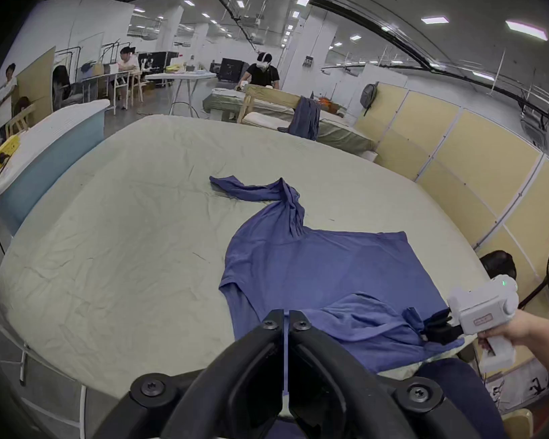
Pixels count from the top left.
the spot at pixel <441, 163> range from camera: 131.1 centimetres.
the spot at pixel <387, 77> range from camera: 243.0 centimetres.
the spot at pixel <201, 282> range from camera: 30.2 centimetres.
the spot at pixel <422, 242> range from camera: 58.7 centimetres.
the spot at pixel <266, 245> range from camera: 39.3 centimetres.
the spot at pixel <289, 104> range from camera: 104.6 centimetres.
